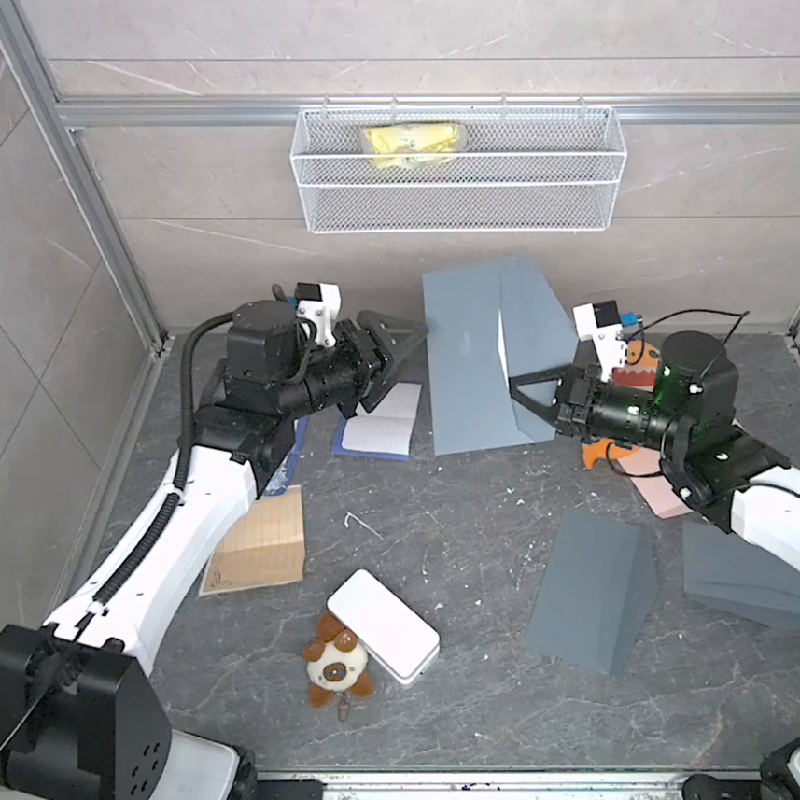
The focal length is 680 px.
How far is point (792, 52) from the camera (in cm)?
89.7
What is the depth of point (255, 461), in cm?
57.1
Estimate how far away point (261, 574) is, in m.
0.927
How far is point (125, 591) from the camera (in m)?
0.457
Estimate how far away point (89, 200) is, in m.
1.018
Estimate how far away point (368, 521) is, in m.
0.991
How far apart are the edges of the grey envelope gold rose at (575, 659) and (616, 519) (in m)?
0.208
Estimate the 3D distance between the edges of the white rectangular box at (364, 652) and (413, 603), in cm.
8.1
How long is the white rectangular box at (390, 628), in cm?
16.3
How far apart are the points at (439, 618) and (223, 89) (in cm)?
77.2
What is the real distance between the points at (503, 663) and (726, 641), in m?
0.294
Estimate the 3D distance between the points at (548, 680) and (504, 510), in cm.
24.4
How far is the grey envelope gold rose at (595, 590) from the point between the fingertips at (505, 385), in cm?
35.5
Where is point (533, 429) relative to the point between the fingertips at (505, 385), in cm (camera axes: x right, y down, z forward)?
2.7, 4.6, -2.6
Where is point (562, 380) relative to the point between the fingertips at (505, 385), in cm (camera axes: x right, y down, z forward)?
5.6, -0.6, -3.8
